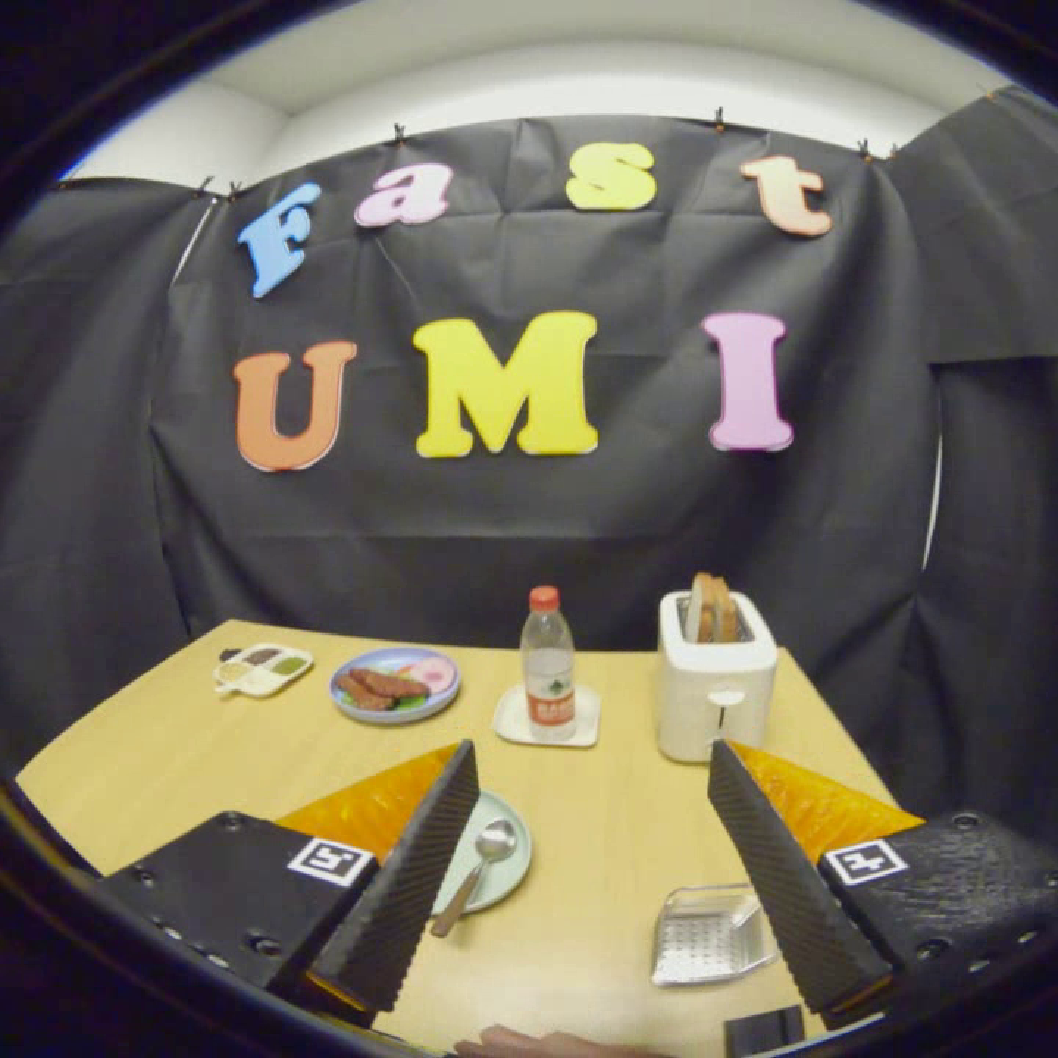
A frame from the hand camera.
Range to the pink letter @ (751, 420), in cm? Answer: 83.0 centimetres
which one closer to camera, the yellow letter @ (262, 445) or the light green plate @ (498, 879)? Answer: the light green plate
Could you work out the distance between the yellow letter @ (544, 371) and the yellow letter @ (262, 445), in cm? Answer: 64.8 centimetres
